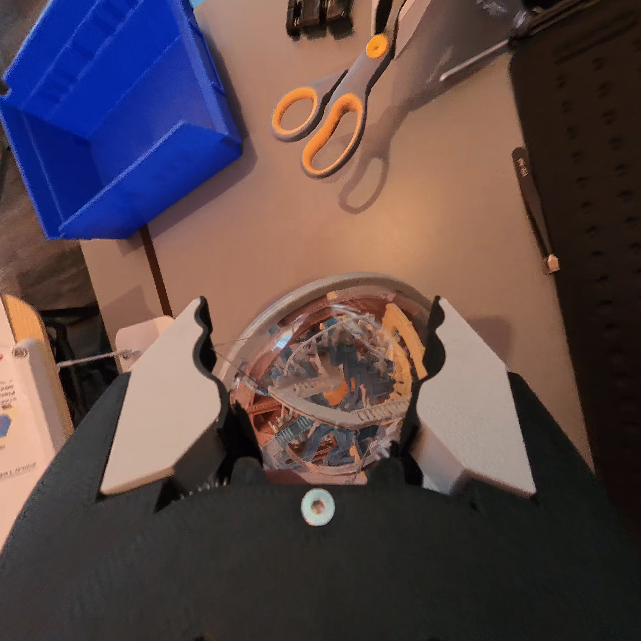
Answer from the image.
lens-to-pixel (x=71, y=395) distance: 117.9 cm
pixel (x=630, y=506) camera range: 24.6 cm
pixel (x=312, y=11) z distance from camera: 28.6 cm
viewer distance to pixel (x=173, y=303): 43.7 cm
